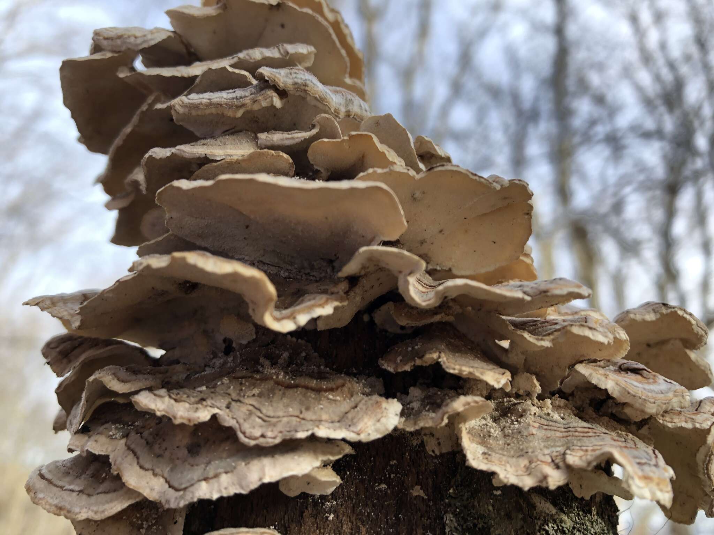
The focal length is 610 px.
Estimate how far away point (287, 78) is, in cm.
16.6
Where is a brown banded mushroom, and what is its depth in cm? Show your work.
Location: (275, 404)
Endpoints: (131, 396), (399, 411)
Apparent size = sqrt((399 - 131)^2 + (411 - 396)^2) = 268 px
True size: about 5.8 cm
Distance = focal length * true size / apparent size = 610 * 5.8 / 268 = 13.2 cm
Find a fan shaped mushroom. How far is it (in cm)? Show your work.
Location: (558, 449)
Endpoints: (460, 430), (672, 471)
Apparent size = sqrt((672 - 460)^2 + (471 - 430)^2) = 216 px
True size: about 4.7 cm
Distance = focal length * true size / apparent size = 610 * 4.7 / 216 = 13.3 cm
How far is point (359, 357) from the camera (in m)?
0.16
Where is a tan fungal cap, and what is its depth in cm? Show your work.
Location: (183, 296)
Endpoints: (27, 302), (337, 292)
Apparent size = sqrt((337 - 27)^2 + (302 - 292)^2) = 310 px
True size: about 7.7 cm
Distance = focal length * true size / apparent size = 610 * 7.7 / 310 = 15.2 cm
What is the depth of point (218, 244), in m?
0.15
